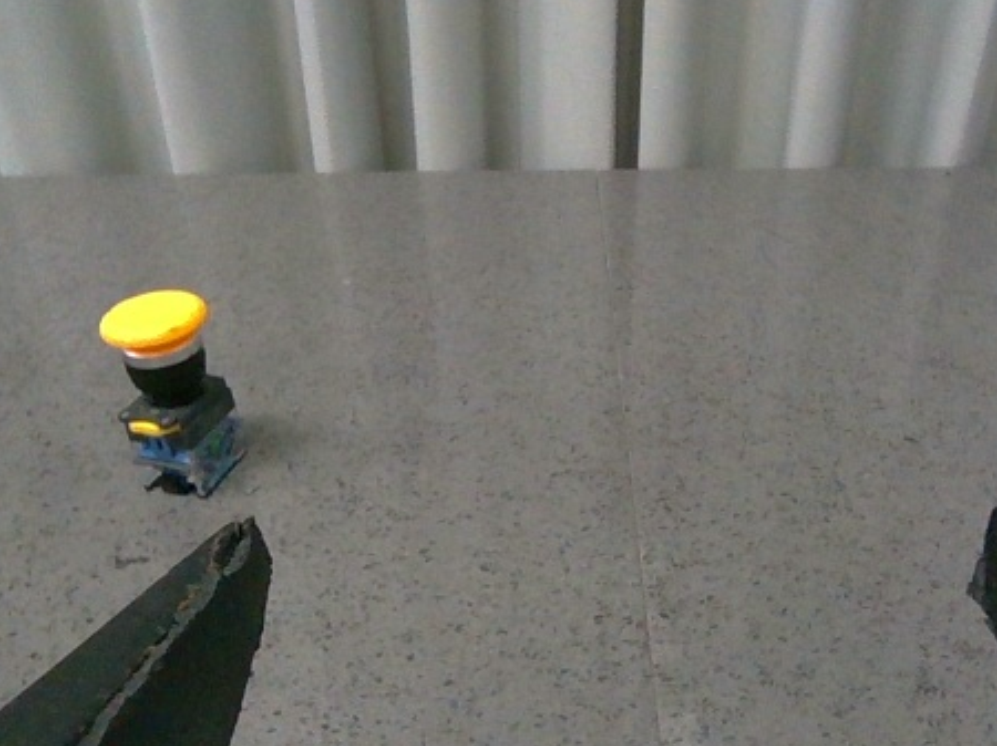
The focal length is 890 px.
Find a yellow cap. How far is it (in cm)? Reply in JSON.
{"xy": [158, 322], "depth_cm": 32.7}
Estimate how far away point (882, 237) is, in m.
0.577
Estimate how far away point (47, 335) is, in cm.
47.6
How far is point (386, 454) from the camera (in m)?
0.381
